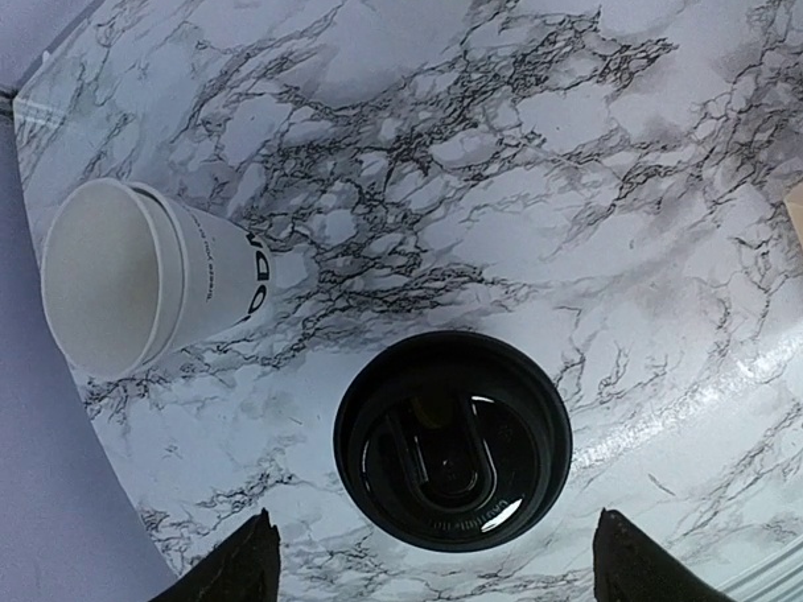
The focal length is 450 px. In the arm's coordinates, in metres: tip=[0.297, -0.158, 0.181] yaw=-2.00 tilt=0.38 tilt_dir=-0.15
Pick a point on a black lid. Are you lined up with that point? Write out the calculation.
Black lid: at (452, 440)
Going straight down, the gripper lands at: (452, 457)
Gap right in the picture ≈ -0.001 m
Gap up in the picture ≈ 0.006 m
Picture right, in the arm's axes = (cos(yaw), sin(yaw)) = (cos(-2.00), sin(-2.00)) = (-0.416, -0.909)
Picture up, in the arm's axes = (-sin(yaw), cos(yaw)) = (0.909, -0.416)
Move = gap right × picture right + gap up × picture up = -0.001 × (-0.416, -0.909) + 0.006 × (0.909, -0.416) = (0.006, -0.002) m
Target = tip + move = (0.297, -0.158) + (0.006, -0.002) = (0.303, -0.160) m
Distance to move = √(0.006² + (-0.002)²) = 0.006 m
Lined up (within 0.02 m)? 0.006 < 0.02, so yes
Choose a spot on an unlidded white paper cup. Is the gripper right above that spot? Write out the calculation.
Unlidded white paper cup: at (145, 281)
Going straight down, the gripper lands at: (452, 457)
Gap right in the picture ≈ -0.132 m
Gap up in the picture ≈ 0.063 m
Picture right, in the arm's axes = (cos(yaw), sin(yaw)) = (cos(-2.00), sin(-2.00)) = (-0.416, -0.909)
Picture up, in the arm's axes = (-sin(yaw), cos(yaw)) = (0.909, -0.416)
Move = gap right × picture right + gap up × picture up = -0.132 × (-0.416, -0.909) + 0.063 × (0.909, -0.416) = (0.112, 0.094) m
Target = tip + move = (0.297, -0.158) + (0.112, 0.094) = (0.409, -0.064) m
Distance to move = √(0.112² + 0.094²) = 0.146 m
Lined up (within 0.02 m)? 0.146 ≥ 0.02, so no
